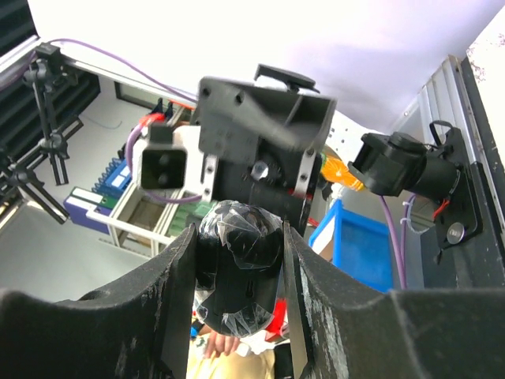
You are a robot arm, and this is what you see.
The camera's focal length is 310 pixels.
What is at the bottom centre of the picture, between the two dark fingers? It is a dark, shiny, rounded object that looks wrapped in clear plastic.
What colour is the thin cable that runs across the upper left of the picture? The cable is purple.
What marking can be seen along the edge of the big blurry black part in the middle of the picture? It has a row of light, roundish spots along its edge.
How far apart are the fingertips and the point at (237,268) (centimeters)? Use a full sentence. The point at (237,268) is located 2 cm from the end effector's fingertips.
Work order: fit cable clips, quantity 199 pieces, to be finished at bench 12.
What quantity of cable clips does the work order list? The work order lists 199 pieces.
